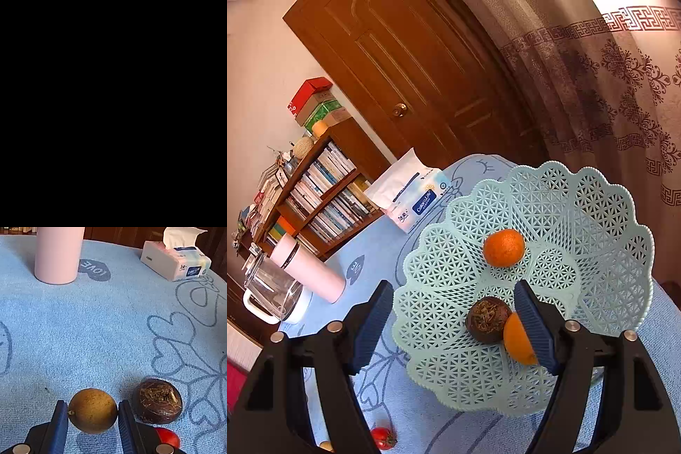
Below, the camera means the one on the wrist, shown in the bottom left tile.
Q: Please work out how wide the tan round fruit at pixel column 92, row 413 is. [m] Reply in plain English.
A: To fit around the tan round fruit at pixel column 92, row 413, the fingers should spread 0.027 metres.
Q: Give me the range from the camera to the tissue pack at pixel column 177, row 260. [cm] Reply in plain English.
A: From the viewpoint of this photo, the tissue pack at pixel column 177, row 260 is 36.2 centimetres away.
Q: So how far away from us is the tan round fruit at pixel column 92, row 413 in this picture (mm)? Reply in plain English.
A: The tan round fruit at pixel column 92, row 413 lies at roughly 118 millimetres from the camera.
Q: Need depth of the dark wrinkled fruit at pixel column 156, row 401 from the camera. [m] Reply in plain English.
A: Seen from the camera, the dark wrinkled fruit at pixel column 156, row 401 lies at a depth of 0.168 metres.
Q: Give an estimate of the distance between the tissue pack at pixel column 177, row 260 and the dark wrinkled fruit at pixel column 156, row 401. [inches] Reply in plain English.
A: As the crow flies, the tissue pack at pixel column 177, row 260 to the dark wrinkled fruit at pixel column 156, row 401 is 11.6 inches.
